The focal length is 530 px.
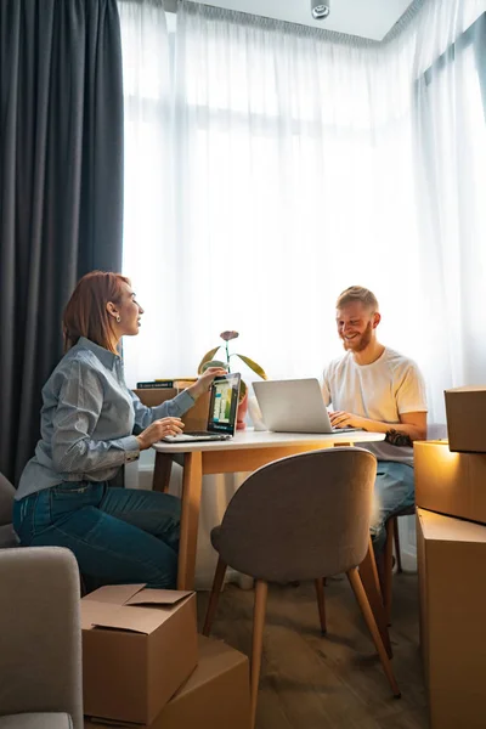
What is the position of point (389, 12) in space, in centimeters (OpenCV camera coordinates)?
(75, -180, 269)

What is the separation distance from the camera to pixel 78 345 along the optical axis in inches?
65.1

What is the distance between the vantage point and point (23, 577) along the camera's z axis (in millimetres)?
871

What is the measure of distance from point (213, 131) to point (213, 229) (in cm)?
51

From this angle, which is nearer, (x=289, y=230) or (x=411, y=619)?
(x=411, y=619)

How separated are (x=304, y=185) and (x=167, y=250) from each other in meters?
0.83

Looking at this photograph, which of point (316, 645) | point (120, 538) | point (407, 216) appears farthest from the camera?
point (407, 216)

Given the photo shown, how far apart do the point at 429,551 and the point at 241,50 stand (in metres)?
2.58

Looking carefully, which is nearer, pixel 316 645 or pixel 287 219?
pixel 316 645

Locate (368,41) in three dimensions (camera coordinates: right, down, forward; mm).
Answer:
(704, -1805, 2939)

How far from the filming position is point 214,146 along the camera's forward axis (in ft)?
8.63

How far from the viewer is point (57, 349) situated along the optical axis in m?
2.25

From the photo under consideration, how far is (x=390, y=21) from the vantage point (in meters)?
2.76

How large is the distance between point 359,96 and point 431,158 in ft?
2.18

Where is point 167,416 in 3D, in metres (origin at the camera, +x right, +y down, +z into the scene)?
(-0.28, 0.19, 1.95)

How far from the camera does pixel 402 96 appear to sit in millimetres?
2795

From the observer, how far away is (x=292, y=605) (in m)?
2.11

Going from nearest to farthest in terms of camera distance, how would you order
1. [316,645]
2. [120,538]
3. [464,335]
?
1. [120,538]
2. [316,645]
3. [464,335]

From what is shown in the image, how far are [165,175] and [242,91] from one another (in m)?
0.64

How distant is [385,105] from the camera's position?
114 inches

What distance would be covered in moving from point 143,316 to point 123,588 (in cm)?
141

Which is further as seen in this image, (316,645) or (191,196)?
(191,196)

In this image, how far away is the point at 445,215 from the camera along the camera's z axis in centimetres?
246
